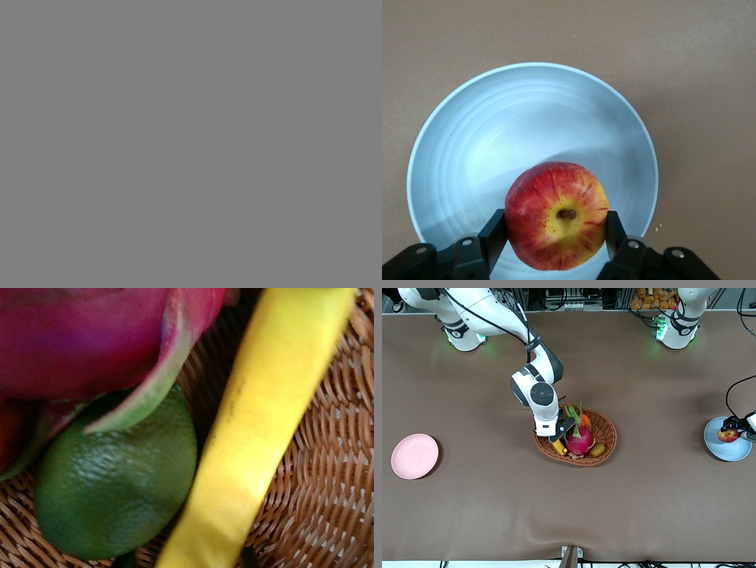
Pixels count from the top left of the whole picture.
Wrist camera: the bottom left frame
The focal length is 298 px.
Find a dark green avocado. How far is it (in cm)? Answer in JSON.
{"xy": [113, 490], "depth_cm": 11.1}
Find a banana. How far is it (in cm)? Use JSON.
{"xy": [251, 445], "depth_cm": 12.4}
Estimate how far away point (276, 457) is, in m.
0.126
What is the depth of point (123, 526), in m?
0.118
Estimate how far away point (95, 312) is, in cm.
7.6
